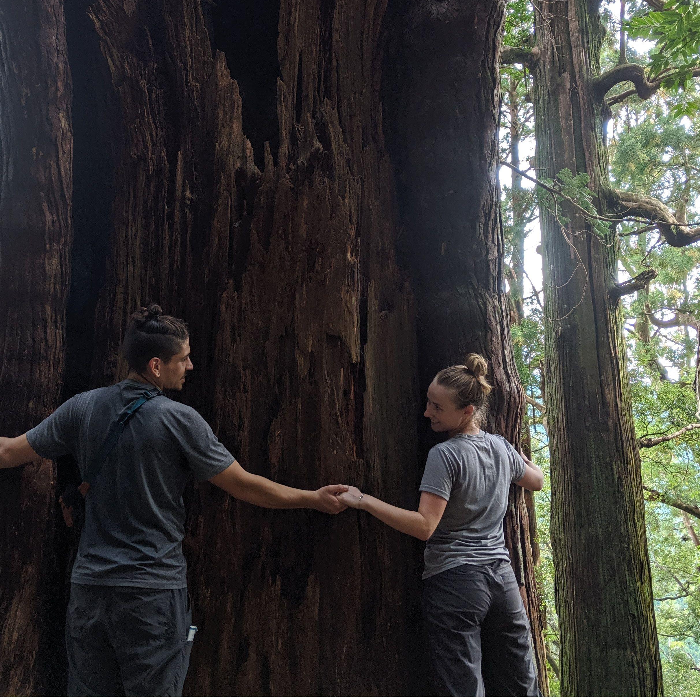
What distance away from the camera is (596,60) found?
615cm

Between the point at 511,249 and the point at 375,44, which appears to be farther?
the point at 511,249

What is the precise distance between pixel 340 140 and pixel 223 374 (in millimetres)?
1002

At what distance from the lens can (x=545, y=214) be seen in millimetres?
5384

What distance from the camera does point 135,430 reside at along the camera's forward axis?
2327mm

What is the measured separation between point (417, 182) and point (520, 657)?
5.66 ft

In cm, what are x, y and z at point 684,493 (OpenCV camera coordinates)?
(341, 144, 847)

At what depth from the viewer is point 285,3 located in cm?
292

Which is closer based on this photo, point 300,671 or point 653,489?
point 300,671

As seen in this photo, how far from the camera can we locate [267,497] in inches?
98.3

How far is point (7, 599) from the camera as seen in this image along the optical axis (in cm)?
265

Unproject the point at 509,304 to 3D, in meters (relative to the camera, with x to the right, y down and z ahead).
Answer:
(0.64, -0.19, 3.17)

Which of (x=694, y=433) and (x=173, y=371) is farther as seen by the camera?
(x=694, y=433)

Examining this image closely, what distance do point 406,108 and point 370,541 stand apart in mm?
1663

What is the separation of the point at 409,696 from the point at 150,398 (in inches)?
56.4

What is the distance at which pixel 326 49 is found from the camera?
9.61 ft

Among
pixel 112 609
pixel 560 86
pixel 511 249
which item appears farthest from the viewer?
pixel 511 249

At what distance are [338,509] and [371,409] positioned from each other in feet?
1.25

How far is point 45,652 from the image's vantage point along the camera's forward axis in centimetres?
271

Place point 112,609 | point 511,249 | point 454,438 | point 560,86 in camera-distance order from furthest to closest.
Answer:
point 511,249
point 560,86
point 454,438
point 112,609

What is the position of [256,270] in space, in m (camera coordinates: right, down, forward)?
(-0.35, -0.29, 2.84)

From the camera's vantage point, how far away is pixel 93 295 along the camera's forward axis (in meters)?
2.96

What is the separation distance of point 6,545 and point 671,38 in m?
3.21
